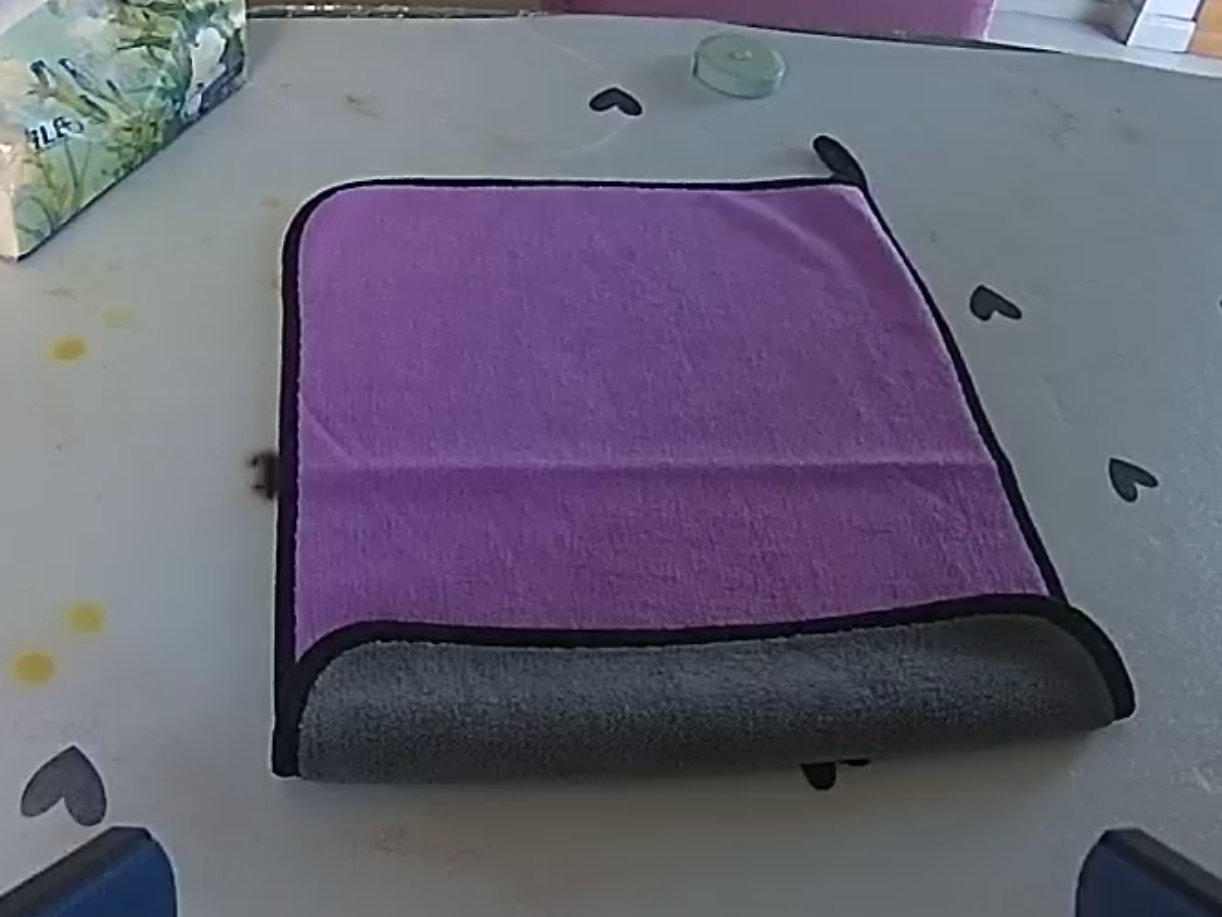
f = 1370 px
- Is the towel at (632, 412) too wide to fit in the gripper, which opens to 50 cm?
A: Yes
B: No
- B
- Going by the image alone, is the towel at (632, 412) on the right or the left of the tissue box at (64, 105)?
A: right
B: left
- A
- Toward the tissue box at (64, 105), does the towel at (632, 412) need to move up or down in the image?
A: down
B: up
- B
